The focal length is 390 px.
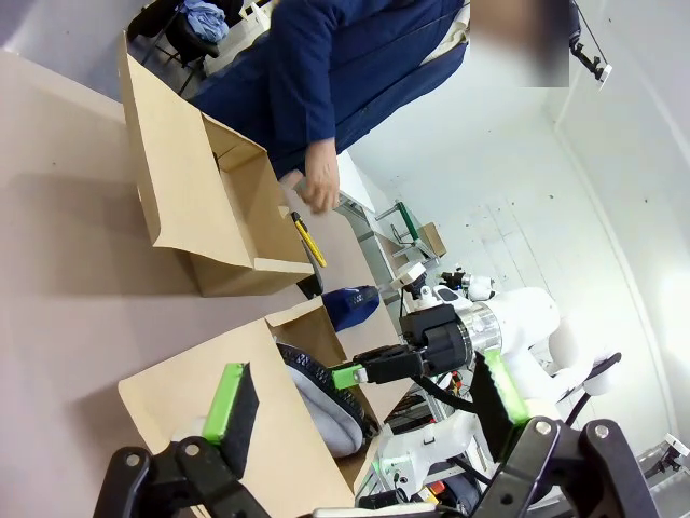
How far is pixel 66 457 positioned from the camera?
0.219 m

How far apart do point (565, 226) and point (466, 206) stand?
3.004 feet

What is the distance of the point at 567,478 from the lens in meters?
0.084

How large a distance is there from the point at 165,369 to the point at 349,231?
98.3 cm

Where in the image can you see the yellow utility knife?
(307,241)

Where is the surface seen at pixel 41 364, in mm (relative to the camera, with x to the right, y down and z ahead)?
(-241, 79, 236)

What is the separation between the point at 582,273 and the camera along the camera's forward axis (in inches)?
115.18

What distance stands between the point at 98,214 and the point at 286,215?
0.323 m

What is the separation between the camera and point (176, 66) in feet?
6.648

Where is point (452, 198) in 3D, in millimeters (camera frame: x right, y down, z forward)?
(955, -594, 3368)

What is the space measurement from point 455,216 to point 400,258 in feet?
4.058

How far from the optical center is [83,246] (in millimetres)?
324

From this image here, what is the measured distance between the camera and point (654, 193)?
2275mm

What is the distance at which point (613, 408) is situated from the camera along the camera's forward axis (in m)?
2.639

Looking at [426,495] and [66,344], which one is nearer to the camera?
[66,344]

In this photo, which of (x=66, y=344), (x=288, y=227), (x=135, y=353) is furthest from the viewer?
(x=288, y=227)

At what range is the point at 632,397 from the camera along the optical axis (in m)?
2.592

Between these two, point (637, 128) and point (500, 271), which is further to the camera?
point (500, 271)
